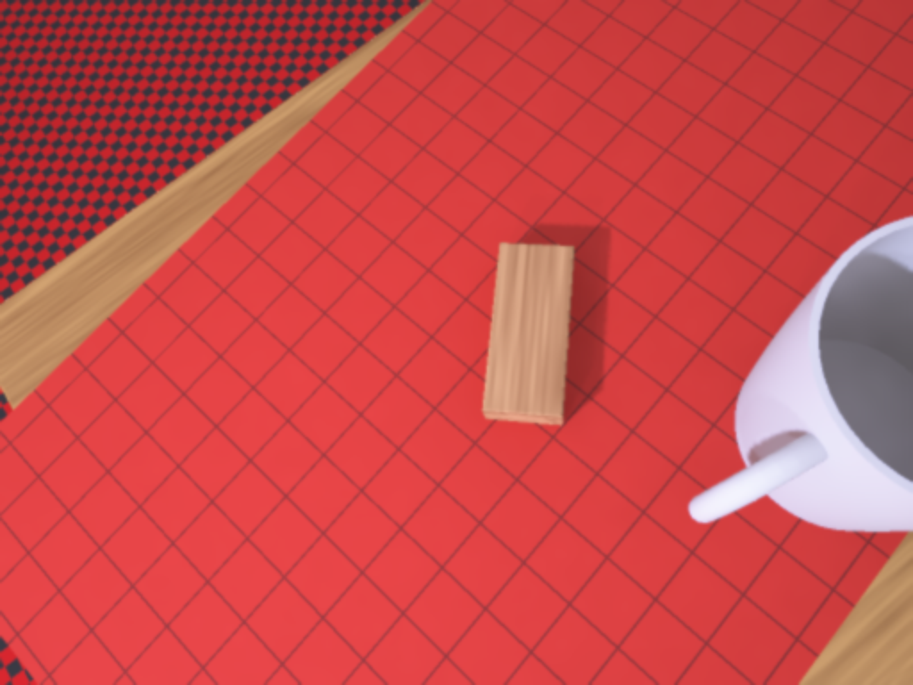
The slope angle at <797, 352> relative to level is 89 deg.
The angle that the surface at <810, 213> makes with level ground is 0 deg.
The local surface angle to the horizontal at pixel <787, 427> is 88 deg.
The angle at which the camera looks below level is 70 deg.
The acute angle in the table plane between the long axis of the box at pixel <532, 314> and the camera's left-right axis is 84 deg.
